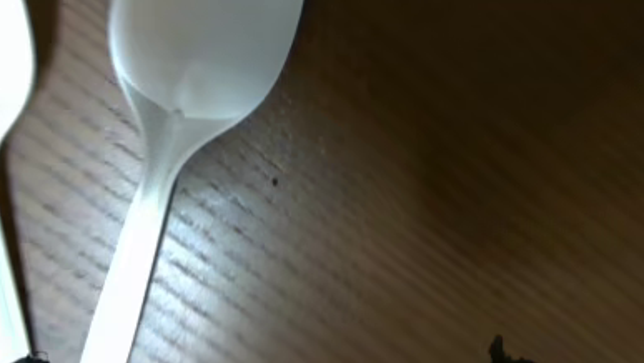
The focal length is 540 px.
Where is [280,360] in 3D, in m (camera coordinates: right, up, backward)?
(-0.012, -0.050, -0.149)

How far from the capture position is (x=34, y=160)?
0.407ft

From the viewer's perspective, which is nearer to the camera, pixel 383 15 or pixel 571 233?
pixel 383 15

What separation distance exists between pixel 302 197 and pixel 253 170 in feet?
0.04

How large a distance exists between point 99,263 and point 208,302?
0.100 ft

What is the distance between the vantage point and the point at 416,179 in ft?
0.43

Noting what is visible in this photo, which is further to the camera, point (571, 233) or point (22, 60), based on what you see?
point (571, 233)

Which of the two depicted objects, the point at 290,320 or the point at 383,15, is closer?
the point at 383,15

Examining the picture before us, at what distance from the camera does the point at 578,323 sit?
14.9 cm

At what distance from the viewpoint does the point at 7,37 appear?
0.11 m

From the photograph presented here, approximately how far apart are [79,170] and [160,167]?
0.02m

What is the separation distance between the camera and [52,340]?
143 millimetres

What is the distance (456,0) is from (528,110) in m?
0.03

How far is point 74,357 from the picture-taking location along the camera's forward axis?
0.476ft

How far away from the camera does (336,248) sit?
137mm

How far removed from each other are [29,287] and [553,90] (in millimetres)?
138

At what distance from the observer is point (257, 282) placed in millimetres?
139

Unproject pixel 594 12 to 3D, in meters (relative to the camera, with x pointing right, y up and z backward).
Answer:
(0.057, 0.035, -0.120)

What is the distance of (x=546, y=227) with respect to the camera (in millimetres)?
138

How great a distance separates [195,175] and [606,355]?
0.12 meters

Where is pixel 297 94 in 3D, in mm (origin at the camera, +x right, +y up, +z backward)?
(-6, 20, -122)
